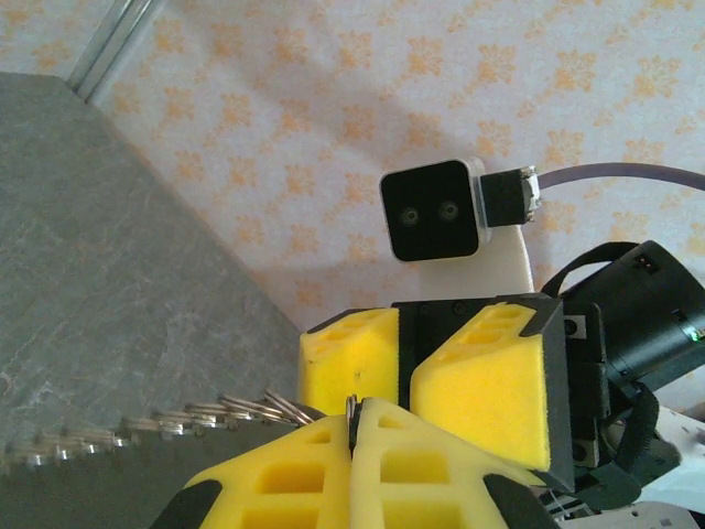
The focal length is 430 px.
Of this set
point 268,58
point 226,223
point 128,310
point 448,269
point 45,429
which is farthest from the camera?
point 226,223

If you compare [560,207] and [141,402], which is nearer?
[141,402]

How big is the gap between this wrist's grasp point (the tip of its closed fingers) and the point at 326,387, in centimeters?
3.6

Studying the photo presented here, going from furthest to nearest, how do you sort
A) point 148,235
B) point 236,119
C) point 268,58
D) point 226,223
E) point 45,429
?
point 226,223, point 236,119, point 268,58, point 148,235, point 45,429

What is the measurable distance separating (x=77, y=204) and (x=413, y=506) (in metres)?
0.579

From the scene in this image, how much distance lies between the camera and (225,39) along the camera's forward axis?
0.619m

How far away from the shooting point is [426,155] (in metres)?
0.612

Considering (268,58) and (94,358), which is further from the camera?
(268,58)

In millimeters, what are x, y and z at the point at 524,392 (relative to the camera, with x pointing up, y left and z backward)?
(-31, -43, -105)

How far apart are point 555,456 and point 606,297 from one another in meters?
0.139

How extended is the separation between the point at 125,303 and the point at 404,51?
0.471 metres

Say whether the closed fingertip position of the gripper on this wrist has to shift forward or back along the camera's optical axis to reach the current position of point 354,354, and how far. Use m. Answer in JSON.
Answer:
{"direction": "forward", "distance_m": 0.050}

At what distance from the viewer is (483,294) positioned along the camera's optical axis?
19.2 centimetres

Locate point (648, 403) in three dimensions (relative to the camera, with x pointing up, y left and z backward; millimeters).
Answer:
(-73, -159, -227)

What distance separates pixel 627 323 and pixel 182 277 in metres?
0.511

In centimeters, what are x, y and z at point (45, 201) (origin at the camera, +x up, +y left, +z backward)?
(7.3, 34.2, -48.7)

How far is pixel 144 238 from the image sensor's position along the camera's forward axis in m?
0.569

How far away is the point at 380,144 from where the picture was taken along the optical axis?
622 mm

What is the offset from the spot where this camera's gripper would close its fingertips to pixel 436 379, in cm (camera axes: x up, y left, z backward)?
(0.7, -2.0, -1.1)

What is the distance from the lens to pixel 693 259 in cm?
58.0

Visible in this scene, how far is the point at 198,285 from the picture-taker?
0.590 meters

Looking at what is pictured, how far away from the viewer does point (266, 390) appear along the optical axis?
1.842 ft

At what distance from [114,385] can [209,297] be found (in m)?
0.196

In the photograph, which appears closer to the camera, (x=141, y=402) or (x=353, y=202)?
(x=141, y=402)

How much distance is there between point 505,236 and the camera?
0.609ft

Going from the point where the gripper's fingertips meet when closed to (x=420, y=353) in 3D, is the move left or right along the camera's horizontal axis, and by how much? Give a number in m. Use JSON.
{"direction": "right", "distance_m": 0.031}

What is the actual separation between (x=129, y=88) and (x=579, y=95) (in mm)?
655
